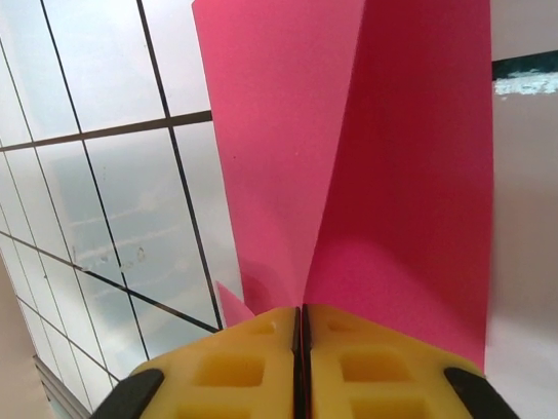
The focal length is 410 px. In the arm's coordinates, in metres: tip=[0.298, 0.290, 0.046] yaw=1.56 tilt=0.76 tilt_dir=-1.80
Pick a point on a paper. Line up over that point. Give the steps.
Paper: pixel (386, 202)
Spot straight below the gripper: (374, 273)
Gap right in the image: about 0.003 m
Gap up in the image: about 0.022 m
Image right, in the arm's axes = (cos(yaw), sin(yaw)) = (cos(1.56), sin(1.56)) = (0.011, 1.000)
Image up, in the arm's axes = (-sin(yaw), cos(yaw)) = (-1.000, 0.011)
Move = gap right * image right + gap up * image up = 0.003 * (0.011, 1.000) + 0.022 * (-1.000, 0.011) = (-0.022, 0.003) m
New position = tip + move = (0.298, 0.290) + (-0.022, 0.003) = (0.276, 0.293) m
Length of the move = sqrt((-0.022)^2 + 0.003^2) = 0.022 m
Lined up to begin with (within 0.02 m)? 0.022 >= 0.02, so no
